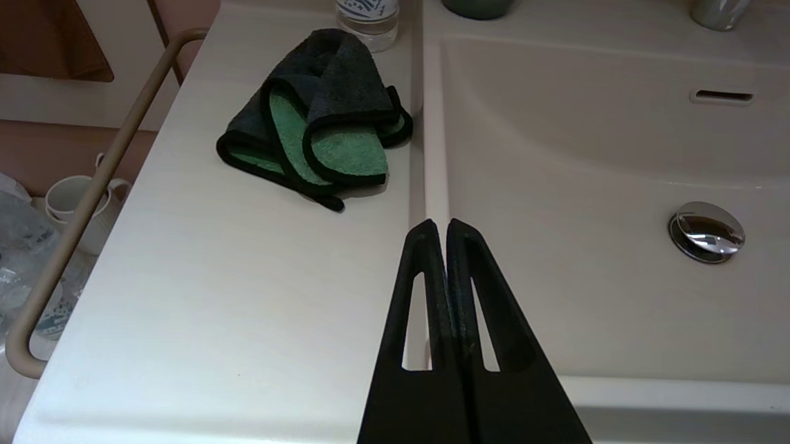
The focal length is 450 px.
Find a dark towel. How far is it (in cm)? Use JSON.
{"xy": [310, 132], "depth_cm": 33.9}
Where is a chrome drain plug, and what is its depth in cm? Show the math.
Location: (708, 236)
Endpoints: (678, 210), (733, 254)
Apparent span = √((733 − 678)² + (254 − 210)²) = 70 px
True span ≈ 6.5 cm
Depth = focal length × true span / apparent span = 450 × 6.5 / 70 = 41.8 cm
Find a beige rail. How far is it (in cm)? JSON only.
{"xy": [28, 365], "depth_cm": 28.6}
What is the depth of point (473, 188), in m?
0.411
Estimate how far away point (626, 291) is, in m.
0.393
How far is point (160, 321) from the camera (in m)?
0.287
